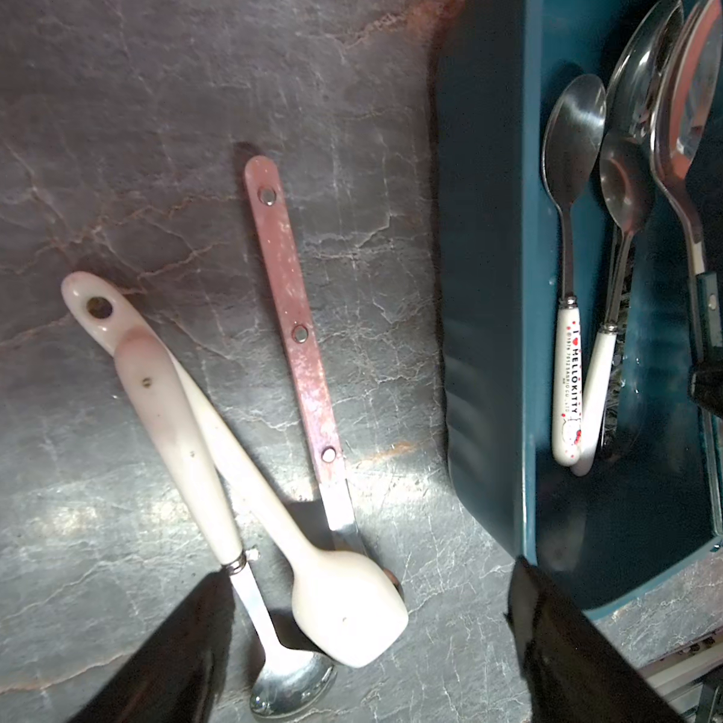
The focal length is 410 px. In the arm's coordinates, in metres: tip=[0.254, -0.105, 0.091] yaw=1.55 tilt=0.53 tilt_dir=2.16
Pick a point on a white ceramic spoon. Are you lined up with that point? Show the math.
White ceramic spoon: at (348, 606)
Going straight down, the gripper lands at: (290, 458)
Error right in the image ~ 0.015 m
Error up in the image ~ -0.050 m
Image right, in the arm's axes = (cos(yaw), sin(yaw)) = (cos(1.55), sin(1.55)) = (0.021, 1.000)
Image up, in the arm's axes = (-sin(yaw), cos(yaw)) = (-1.000, 0.021)
Move = error right * image right + error up * image up = 0.015 * (0.021, 1.000) + (-0.050) * (-1.000, 0.021) = (0.050, 0.014) m
Target = tip + move = (0.254, -0.105) + (0.050, 0.014) = (0.304, -0.091) m
Distance to move = sqrt(0.050**2 + 0.014**2) = 0.052 m
Lined up (within 0.02 m)? 0.052 >= 0.02, so no
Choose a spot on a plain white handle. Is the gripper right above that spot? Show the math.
Plain white handle: at (597, 380)
Going straight down, the gripper lands at: (290, 458)
Error right in the image ~ 0.164 m
Error up in the image ~ 0.016 m
Image right, in the arm's axes = (cos(yaw), sin(yaw)) = (cos(1.55), sin(1.55)) = (0.021, 1.000)
Image up, in the arm's axes = (-sin(yaw), cos(yaw)) = (-1.000, 0.021)
Move = error right * image right + error up * image up = 0.164 * (0.021, 1.000) + 0.016 * (-1.000, 0.021) = (-0.013, 0.164) m
Target = tip + move = (0.254, -0.105) + (-0.013, 0.164) = (0.241, 0.059) m
Distance to move = sqrt((-0.013)**2 + 0.164**2) = 0.165 m
Lined up (within 0.02 m)? 0.165 >= 0.02, so no
